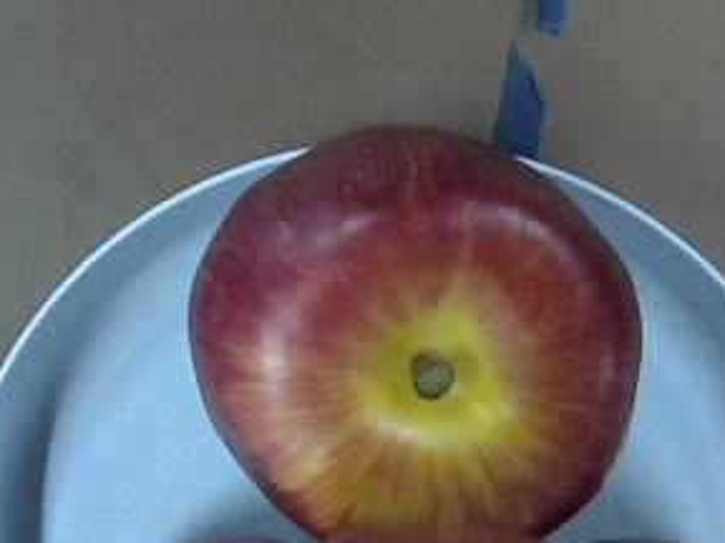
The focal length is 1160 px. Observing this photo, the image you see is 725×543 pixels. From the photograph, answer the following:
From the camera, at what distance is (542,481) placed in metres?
0.183

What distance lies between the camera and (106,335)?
0.803ft

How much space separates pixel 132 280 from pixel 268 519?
0.193 ft

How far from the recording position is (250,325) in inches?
7.16

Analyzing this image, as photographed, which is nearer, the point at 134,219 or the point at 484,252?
the point at 484,252

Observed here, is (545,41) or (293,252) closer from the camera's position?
(293,252)

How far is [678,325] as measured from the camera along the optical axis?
0.797 ft

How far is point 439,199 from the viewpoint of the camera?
180 millimetres

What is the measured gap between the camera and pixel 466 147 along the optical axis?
19.4 centimetres

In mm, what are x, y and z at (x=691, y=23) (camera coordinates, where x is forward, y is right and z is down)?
(246, 69, -52)

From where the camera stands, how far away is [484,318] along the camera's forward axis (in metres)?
0.180

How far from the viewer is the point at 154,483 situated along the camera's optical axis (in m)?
0.251

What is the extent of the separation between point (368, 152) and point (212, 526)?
4.04 inches

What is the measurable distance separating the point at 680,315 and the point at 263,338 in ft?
0.332

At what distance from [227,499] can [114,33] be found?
0.337ft

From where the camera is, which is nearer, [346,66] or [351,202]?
[351,202]

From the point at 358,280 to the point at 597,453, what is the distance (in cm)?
4.8

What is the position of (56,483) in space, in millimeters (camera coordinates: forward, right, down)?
(251, -66, 46)

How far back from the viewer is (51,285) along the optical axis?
25.3cm

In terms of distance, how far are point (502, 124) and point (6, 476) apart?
0.129 m

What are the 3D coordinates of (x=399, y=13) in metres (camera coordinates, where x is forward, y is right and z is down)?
(0.247, 0.008, -0.055)
